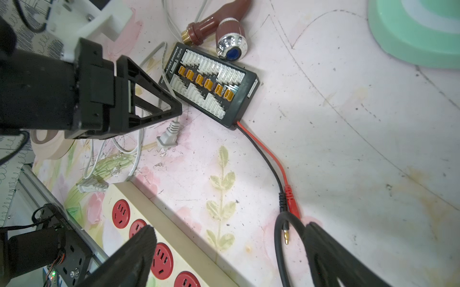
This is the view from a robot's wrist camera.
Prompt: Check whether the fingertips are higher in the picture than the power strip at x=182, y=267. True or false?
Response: True.

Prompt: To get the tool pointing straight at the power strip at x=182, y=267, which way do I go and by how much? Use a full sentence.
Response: Aiming the tool tip at the power strip at x=182, y=267 without moving forward requires 51 mm left and 113 mm down.

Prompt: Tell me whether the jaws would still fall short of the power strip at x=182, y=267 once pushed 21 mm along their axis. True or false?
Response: True.

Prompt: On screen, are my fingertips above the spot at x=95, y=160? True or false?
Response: False.

